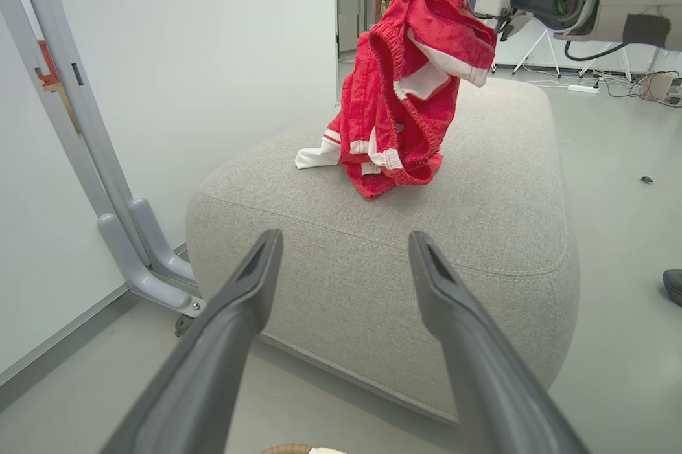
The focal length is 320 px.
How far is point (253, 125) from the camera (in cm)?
94.3
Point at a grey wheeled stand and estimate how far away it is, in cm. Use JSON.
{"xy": [170, 434], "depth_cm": 5.1}
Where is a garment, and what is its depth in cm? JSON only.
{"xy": [426, 49], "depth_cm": 29.9}
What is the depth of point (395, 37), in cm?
30.4
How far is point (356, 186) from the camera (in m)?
0.404
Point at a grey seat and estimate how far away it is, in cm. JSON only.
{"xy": [489, 208], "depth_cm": 36.9}
